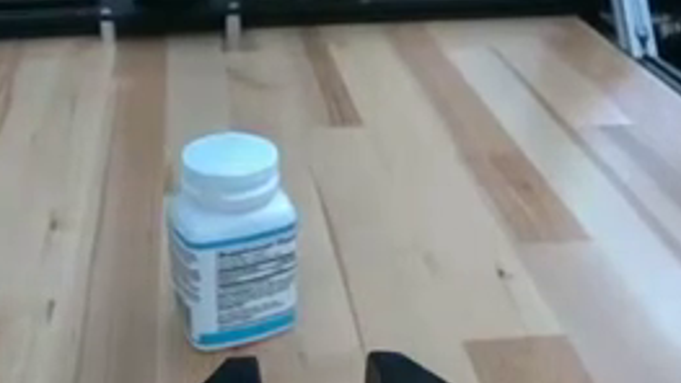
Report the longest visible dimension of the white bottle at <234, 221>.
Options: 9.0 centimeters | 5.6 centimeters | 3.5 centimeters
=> 9.0 centimeters
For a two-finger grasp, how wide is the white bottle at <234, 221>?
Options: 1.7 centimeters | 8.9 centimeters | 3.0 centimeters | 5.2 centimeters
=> 5.2 centimeters
